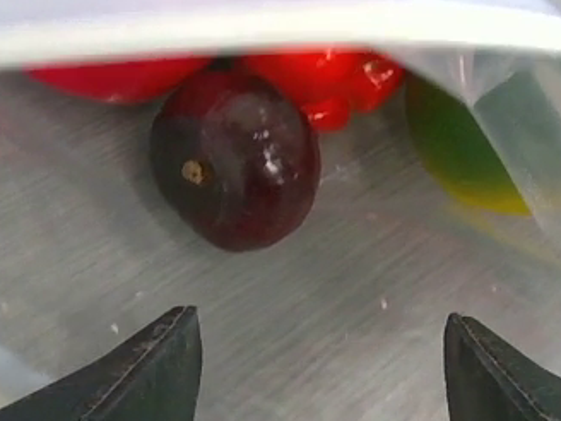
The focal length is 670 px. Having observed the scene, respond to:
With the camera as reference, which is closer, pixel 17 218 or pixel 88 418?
pixel 88 418

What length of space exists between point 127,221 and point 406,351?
0.358 feet

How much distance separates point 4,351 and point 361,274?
0.394 ft

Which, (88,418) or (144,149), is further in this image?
(144,149)

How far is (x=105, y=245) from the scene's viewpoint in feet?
0.715

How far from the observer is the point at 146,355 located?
0.113 meters

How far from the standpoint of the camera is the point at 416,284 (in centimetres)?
24.9

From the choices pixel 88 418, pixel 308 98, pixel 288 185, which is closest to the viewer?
pixel 88 418

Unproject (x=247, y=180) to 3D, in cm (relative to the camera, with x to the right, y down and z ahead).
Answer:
(-0.9, -0.8, 18.5)

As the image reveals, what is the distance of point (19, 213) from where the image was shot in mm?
212

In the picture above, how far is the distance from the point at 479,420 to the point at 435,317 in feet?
0.465

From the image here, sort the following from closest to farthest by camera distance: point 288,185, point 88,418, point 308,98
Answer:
point 88,418, point 288,185, point 308,98

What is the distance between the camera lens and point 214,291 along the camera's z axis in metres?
0.225

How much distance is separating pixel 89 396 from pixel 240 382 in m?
0.131

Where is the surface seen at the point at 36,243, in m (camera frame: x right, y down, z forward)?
(-0.075, 0.011, 0.212)

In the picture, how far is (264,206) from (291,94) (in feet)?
0.123

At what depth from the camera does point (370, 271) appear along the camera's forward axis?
24.5cm

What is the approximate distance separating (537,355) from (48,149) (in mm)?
197

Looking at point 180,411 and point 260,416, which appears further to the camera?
point 260,416

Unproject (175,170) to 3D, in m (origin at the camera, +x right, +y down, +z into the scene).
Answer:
(-0.029, -0.011, 0.192)

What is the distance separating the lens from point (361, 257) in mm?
245

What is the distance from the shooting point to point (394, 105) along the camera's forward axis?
0.261 metres

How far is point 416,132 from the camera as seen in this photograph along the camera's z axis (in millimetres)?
235
